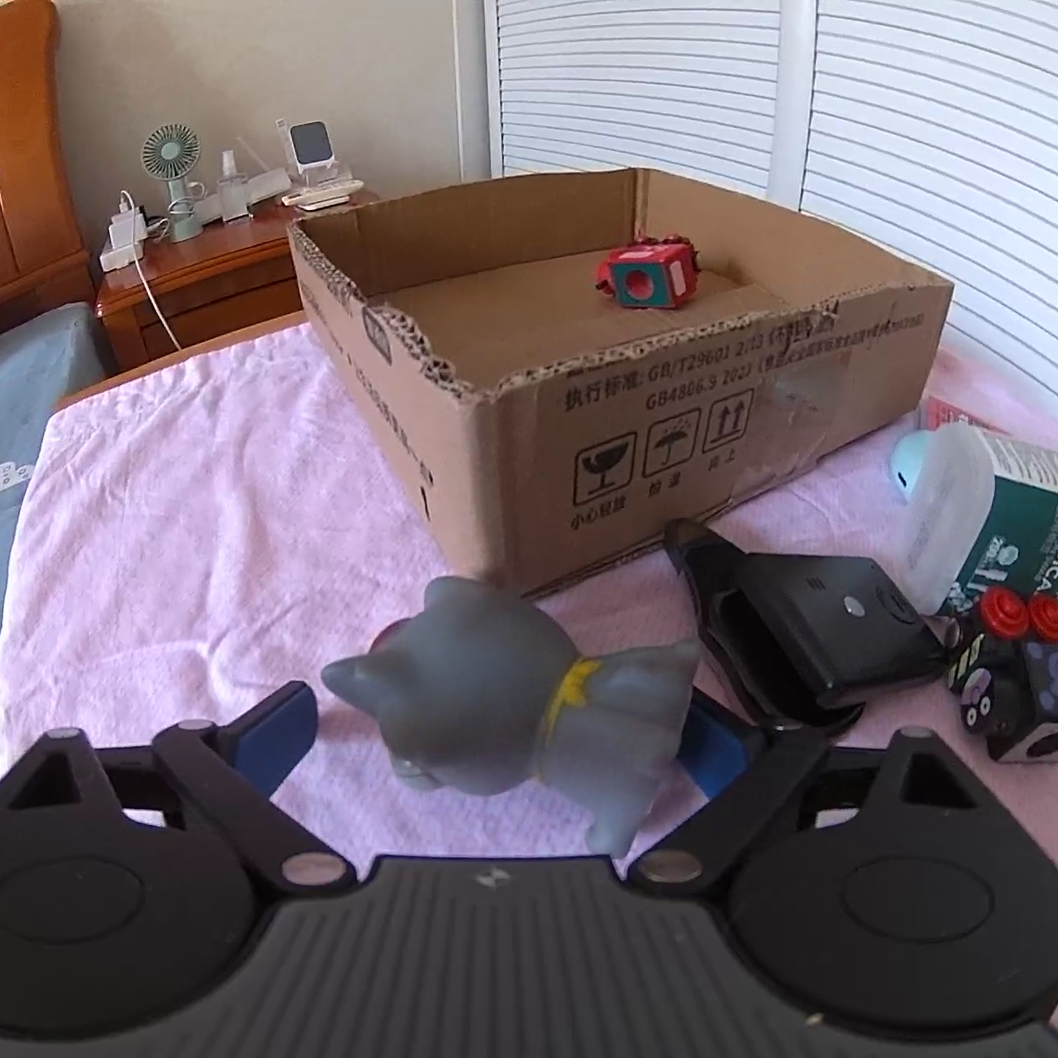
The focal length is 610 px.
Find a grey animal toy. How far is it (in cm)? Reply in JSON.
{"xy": [524, 701], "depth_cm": 11.8}
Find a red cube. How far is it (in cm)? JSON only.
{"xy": [650, 277], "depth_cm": 27.9}
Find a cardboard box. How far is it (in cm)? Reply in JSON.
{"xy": [662, 424], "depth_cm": 15.8}
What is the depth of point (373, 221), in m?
0.307
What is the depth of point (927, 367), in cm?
22.5
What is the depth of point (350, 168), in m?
1.028
